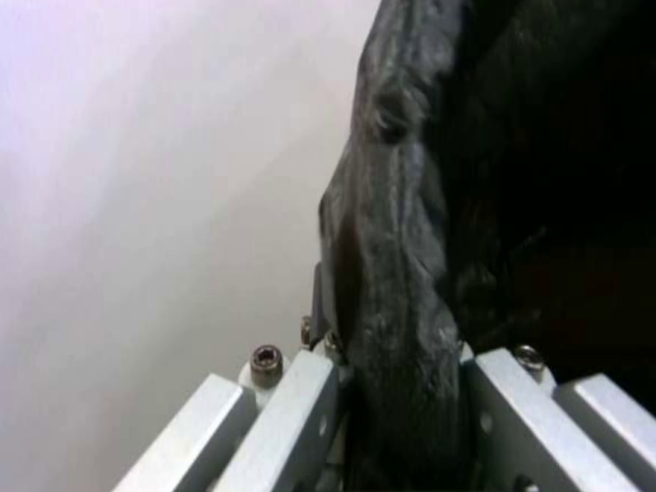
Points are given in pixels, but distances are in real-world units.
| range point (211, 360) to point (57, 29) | 7.8 inches. |
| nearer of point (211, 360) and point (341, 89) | Point (211, 360). |
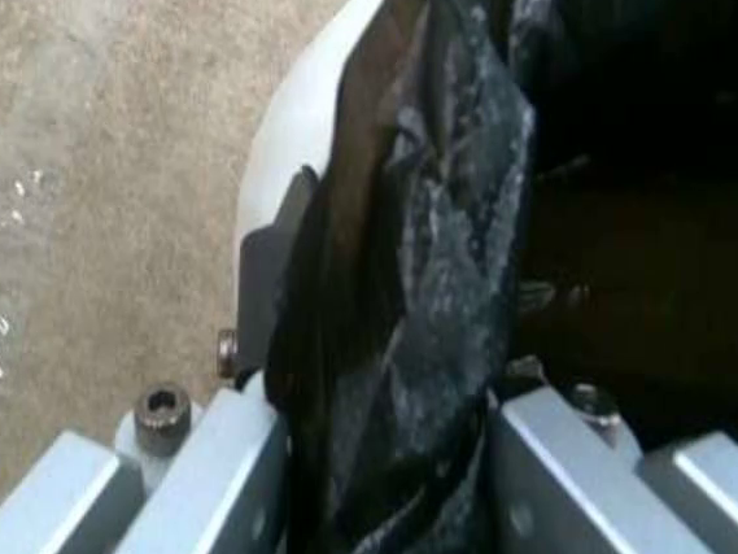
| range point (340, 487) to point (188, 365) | 12.8 inches. |
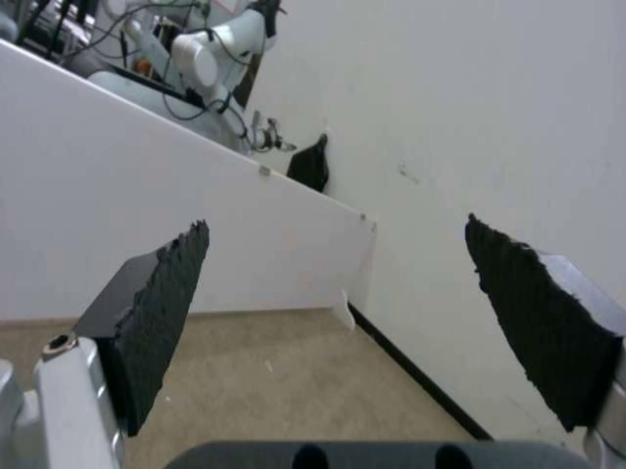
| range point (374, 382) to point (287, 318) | 15.8 inches. |
